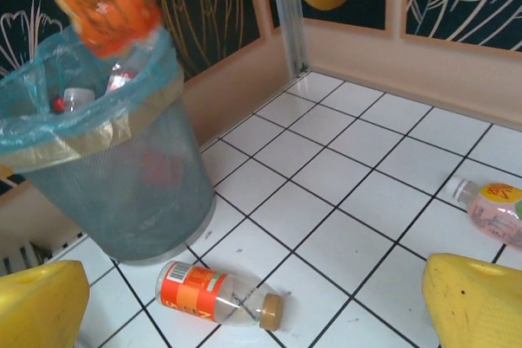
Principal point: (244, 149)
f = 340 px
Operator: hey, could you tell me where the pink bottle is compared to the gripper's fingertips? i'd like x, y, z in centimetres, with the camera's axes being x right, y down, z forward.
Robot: (29.4, 3.3, 30.9)
